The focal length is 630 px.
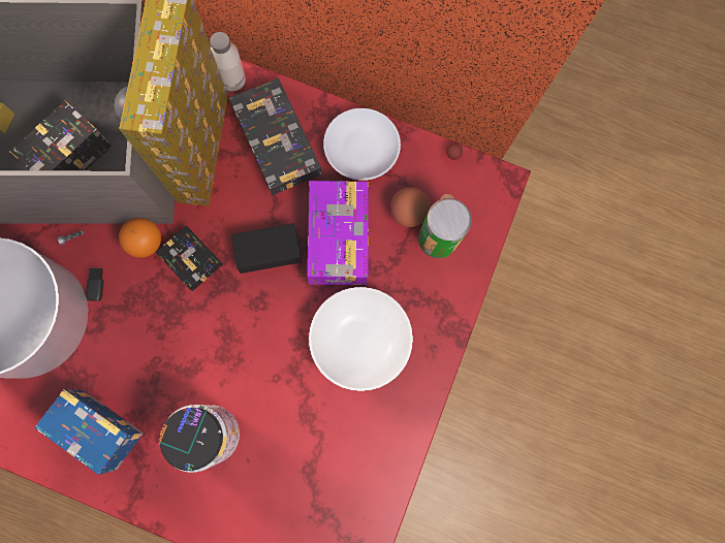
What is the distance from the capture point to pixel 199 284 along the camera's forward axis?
1.02 meters

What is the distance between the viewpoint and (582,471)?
5.510 feet

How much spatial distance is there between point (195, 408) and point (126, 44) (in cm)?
57.1

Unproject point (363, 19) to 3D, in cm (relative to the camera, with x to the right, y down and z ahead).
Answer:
(0.1, -57.0, 142.6)

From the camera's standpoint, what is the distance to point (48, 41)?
969 millimetres

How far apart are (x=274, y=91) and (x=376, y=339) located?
0.45m

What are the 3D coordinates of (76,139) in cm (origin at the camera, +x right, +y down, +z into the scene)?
(-45.0, -20.8, 99.2)

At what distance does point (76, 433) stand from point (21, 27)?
1.972 feet

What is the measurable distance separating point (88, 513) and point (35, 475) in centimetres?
76.4

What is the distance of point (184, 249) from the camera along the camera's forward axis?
100.6 cm

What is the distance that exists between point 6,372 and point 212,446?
1.028 ft

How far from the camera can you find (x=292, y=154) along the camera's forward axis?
103.9 centimetres

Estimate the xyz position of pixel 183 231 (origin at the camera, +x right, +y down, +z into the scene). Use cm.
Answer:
(-28.8, -6.4, 101.2)

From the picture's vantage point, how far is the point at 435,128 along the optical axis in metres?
1.78

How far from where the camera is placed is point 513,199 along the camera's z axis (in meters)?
1.07

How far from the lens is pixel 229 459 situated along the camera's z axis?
38.03 inches

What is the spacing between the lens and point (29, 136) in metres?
0.99
